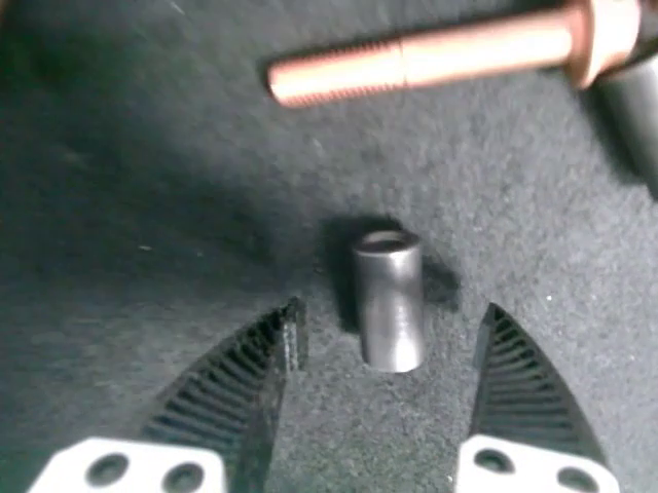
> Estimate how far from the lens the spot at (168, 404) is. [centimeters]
9.0
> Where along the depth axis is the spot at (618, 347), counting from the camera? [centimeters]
14.3
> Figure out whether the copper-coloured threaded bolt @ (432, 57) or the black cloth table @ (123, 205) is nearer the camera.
copper-coloured threaded bolt
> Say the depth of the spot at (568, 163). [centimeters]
12.5
